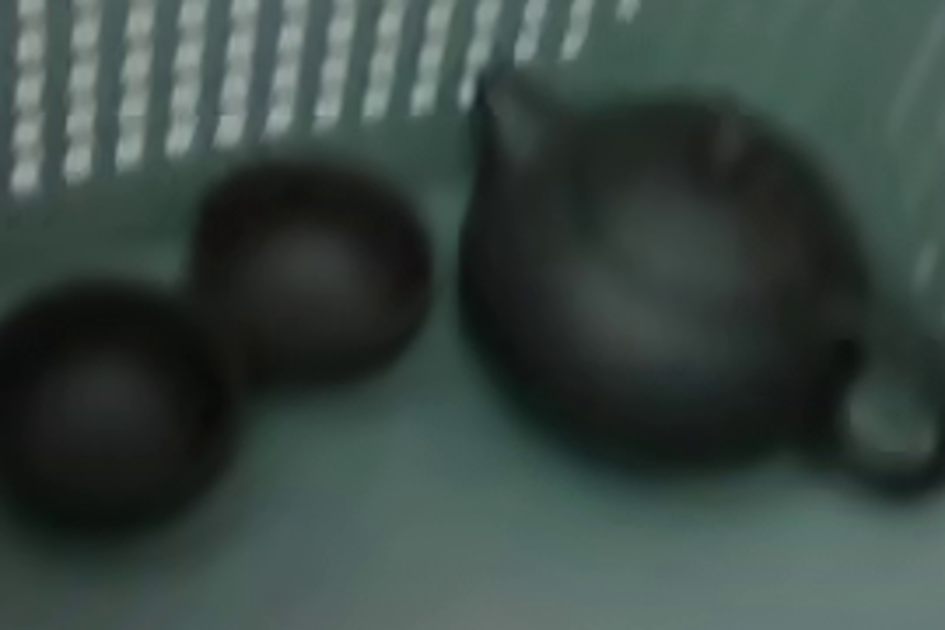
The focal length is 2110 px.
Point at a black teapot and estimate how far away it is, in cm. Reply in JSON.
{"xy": [666, 285], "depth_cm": 38.8}
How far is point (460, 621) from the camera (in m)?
0.383
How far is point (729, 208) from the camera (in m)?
0.395
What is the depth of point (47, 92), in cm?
37.8
